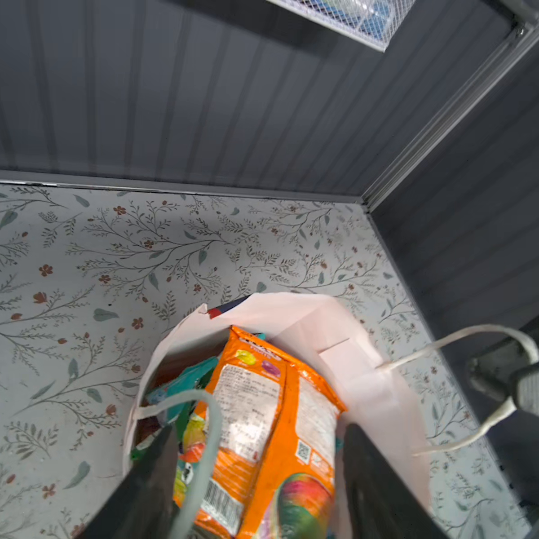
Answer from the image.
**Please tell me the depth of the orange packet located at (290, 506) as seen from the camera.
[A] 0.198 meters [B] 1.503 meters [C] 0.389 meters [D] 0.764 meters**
[A] 0.198 meters

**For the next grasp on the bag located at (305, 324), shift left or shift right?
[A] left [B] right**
[B] right

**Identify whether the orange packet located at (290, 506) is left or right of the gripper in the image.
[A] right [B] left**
[A] right

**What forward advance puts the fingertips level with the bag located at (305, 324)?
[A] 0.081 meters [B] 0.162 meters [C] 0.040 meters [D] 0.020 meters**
[B] 0.162 meters

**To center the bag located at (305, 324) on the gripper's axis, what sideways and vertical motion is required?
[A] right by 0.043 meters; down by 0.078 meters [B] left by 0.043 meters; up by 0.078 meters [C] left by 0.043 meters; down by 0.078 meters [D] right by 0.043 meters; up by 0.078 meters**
[A] right by 0.043 meters; down by 0.078 meters

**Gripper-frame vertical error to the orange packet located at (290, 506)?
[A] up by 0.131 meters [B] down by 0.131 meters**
[B] down by 0.131 meters

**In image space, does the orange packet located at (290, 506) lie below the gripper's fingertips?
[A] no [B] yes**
[B] yes

